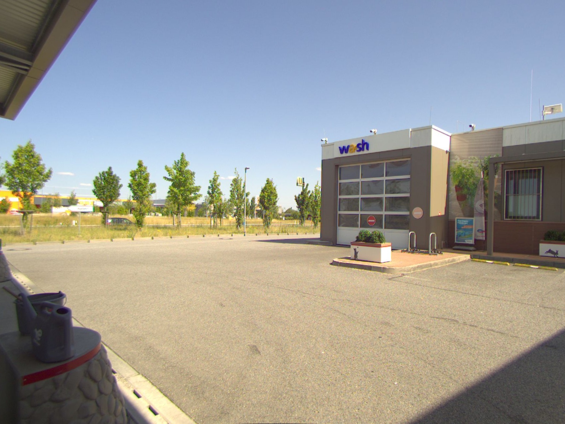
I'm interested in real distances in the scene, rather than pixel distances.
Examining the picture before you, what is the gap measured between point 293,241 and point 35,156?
16.1 metres

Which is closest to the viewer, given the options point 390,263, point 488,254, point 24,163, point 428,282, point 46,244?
point 428,282

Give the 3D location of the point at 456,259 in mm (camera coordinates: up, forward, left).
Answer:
(-1377, 10565, -5254)

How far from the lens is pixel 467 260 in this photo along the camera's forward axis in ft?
34.6

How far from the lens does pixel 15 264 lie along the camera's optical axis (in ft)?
30.7

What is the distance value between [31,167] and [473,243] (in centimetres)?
2284

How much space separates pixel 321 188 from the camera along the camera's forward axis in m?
16.3

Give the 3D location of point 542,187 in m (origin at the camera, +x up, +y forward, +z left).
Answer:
(0.78, 11.70, -8.69)

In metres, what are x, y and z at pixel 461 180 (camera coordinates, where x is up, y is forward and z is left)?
(1.19, 13.49, -6.90)

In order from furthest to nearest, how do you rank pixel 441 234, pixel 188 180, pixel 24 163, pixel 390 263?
pixel 188 180, pixel 24 163, pixel 441 234, pixel 390 263

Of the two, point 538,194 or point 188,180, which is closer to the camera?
point 538,194

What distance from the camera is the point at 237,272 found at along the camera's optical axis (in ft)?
27.2

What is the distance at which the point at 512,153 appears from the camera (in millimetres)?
10973

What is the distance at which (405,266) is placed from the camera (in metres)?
8.61

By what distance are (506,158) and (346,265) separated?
6.53 meters

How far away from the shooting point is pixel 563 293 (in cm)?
648

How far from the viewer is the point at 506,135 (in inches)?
492

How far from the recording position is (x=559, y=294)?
644 centimetres

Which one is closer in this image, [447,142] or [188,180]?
[447,142]

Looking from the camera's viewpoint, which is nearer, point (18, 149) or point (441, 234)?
point (441, 234)

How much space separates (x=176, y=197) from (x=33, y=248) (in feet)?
57.3

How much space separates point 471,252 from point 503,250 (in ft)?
4.14

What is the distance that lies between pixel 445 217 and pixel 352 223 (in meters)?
5.22
